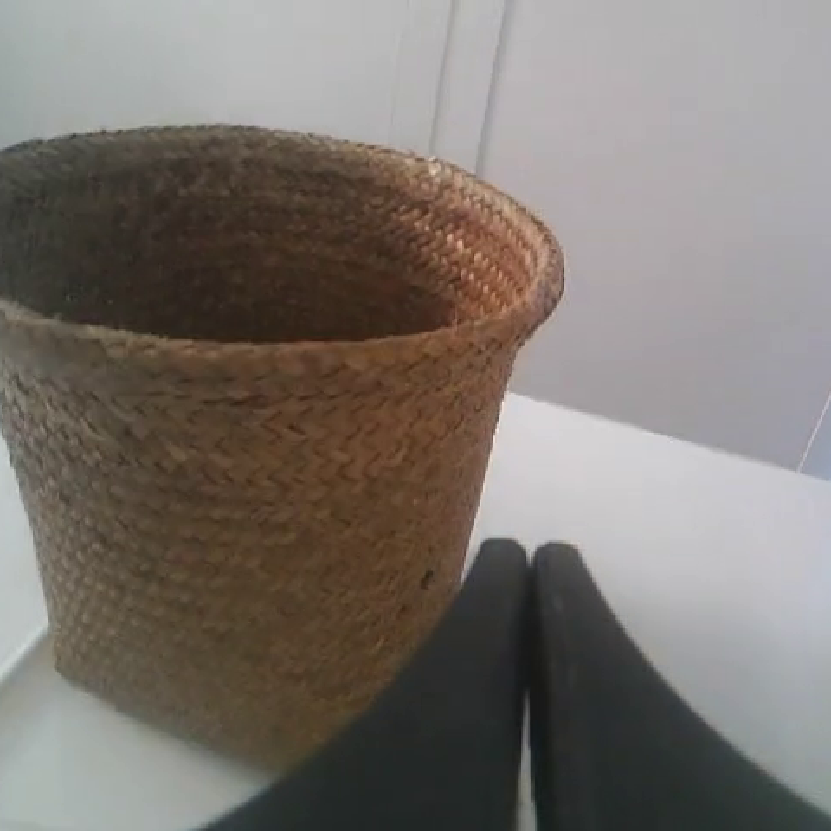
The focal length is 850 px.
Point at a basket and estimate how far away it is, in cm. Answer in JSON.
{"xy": [257, 433], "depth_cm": 28.8}
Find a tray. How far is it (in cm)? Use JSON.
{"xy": [12, 736], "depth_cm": 39.4}
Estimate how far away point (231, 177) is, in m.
0.462
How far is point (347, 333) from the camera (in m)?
0.517
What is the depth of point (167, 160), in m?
0.440
